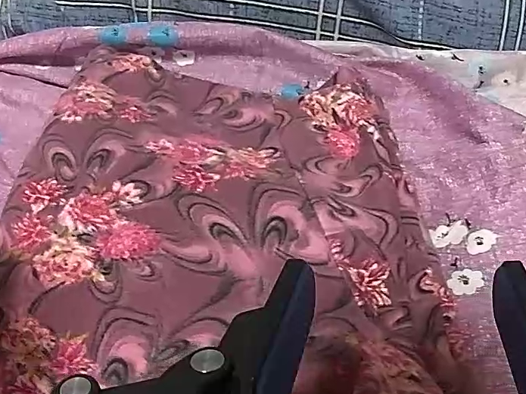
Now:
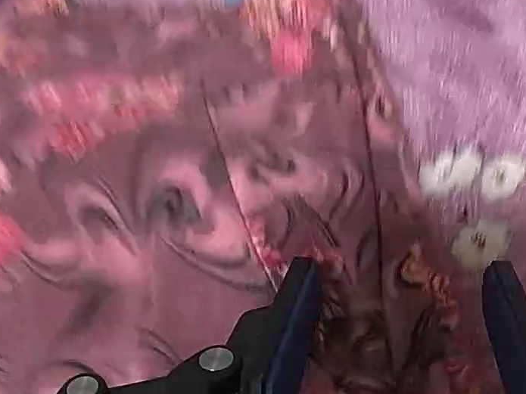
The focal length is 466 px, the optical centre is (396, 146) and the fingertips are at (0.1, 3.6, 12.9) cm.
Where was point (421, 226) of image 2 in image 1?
[433, 260]
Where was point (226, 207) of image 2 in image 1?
[316, 231]
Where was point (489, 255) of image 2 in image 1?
[471, 288]
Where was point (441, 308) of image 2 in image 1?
[444, 307]
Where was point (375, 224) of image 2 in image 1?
[404, 254]
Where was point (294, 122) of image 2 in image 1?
[350, 190]
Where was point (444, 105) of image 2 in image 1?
[443, 191]
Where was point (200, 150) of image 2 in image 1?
[296, 197]
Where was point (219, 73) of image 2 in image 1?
[296, 150]
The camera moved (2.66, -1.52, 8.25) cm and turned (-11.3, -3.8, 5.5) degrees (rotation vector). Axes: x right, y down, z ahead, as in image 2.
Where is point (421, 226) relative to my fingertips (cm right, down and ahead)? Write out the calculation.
Same point in image 1: (433, 260)
Lens distortion: small
Corrected for the turn = (433, 260) rotated by (11.3, 3.8, -5.5) degrees = (469, 161)
Parallax in y = 161 − 226 = -65 px
Pixels from centre = 161 − 146 = 15 px
Depth = (focal length × move down − pixels from centre × move ahead) ÷ parallax = (466 × (-1.52) − 15 × 8.25) ÷ (-65) = (-708.32 − 123.75) ÷ (-65) = -832.07 ÷ (-65) = 12.8 cm
Right of the camera = (x − centre x) × depth ÷ focal length = (421 − 396) × 12.8 ÷ 466 = 0.7 cm
Down from the camera = (y − centre y) × depth ÷ focal length = (226 − 146) × 12.8 ÷ 466 = 2.2 cm
Offset = (right, down, depth) − fingertips = (0.7, 2.2, 12.8) − (0.1, 3.6, 12.9) = (0.6, -1.4, -0.1) cm
Is that point where the fingertips would close? maybe
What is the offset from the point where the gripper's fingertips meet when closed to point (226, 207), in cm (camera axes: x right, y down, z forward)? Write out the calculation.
Same point in image 1: (316, 231)
Lens distortion: small
Corrected for the turn = (316, 231) rotated by (11.3, 3.8, -5.5) degrees = (353, 144)
Parallax in x = 353 − 226 = 127 px
Pixels from centre = 353 − 396 = -43 px
Depth = (focal length × move right − pixels from centre × move ahead) ÷ parallax = (466 × 2.66 − (-43) × 8.25) ÷ 127 = (1239.56 − (-354.75)) ÷ 127 = 1594.31 ÷ 127 = 12.6 cm
Right of the camera ≈ -4.9 cm
Down from the camera ≈ 1.7 cm
Offset = (right, down, depth) − fingertips = (-4.9, 1.7, 12.6) − (0.1, 3.6, 12.9) = (-5.0, -1.9, -0.3) cm
Is that point where the fingertips would close? no
